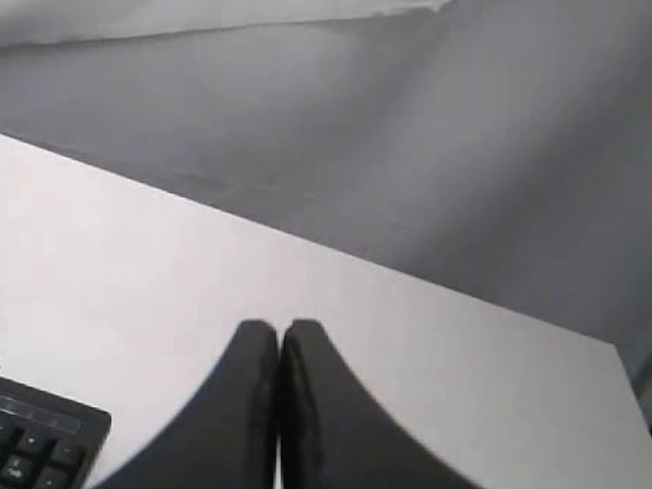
> What's the distance to point <9, 416> from the camera position? A rough figure will do.
41 cm
> Who is nearer to the camera, point <579, 130> or point <52, 428>?
Point <52, 428>
> What's the distance from my viewpoint to point <0, 370>? A rough figure will do.
46 cm
> What depth would a depth sensor at the camera report for point <458, 257>? A rough figure will do.
109 cm
> Find the depth of point <323, 234>. A rough figure will do.
109 cm
> How much distance separates the camera from point <461, 342>? A rough figure will do.
68 cm
> Give the 3D distance separating point <458, 257> and point <579, 130>. A rough figure will do.
24 cm
